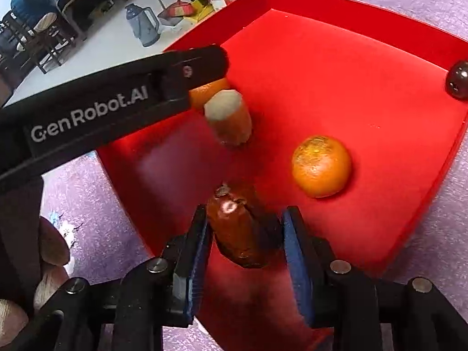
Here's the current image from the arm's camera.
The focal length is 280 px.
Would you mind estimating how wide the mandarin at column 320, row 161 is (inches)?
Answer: 1.2 inches
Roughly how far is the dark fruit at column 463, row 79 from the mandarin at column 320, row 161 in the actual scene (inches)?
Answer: 4.6 inches
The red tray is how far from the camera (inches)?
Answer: 7.5 inches
